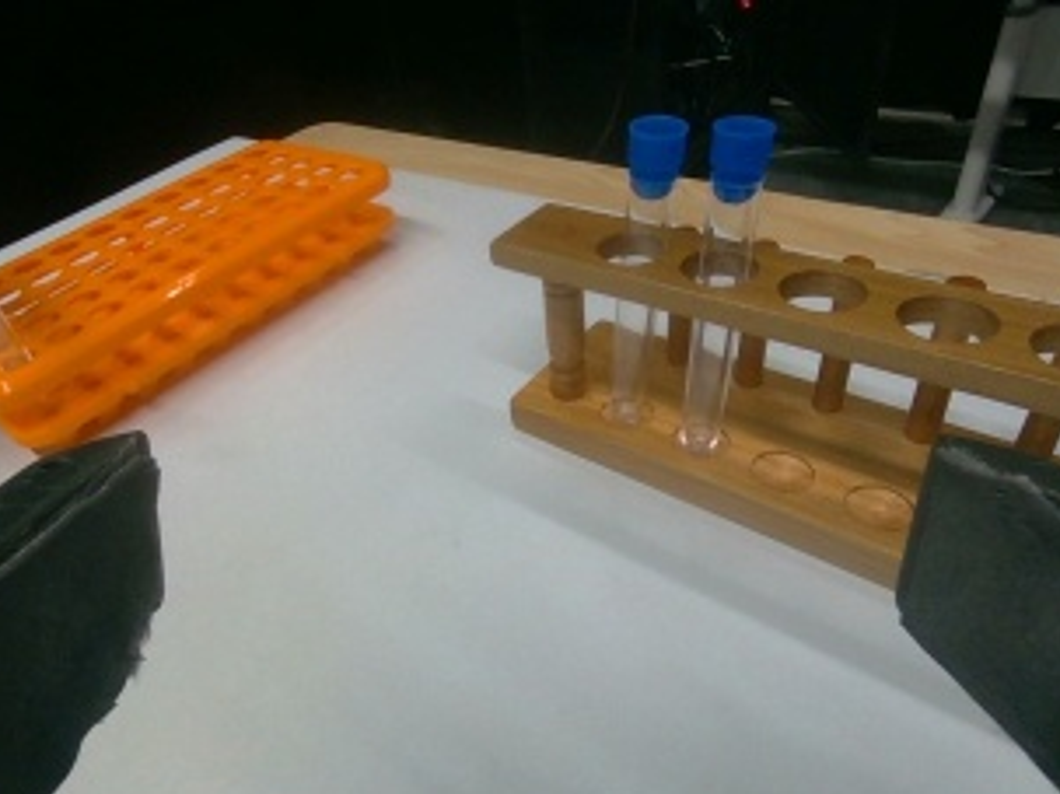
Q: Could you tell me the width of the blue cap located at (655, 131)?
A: Roughly 0.6 inches.
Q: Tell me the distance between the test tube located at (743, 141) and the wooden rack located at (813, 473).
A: Roughly 4.5 inches.
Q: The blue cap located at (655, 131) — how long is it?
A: Roughly 0.9 inches.
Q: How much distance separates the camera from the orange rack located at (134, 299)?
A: Roughly 14.1 inches.
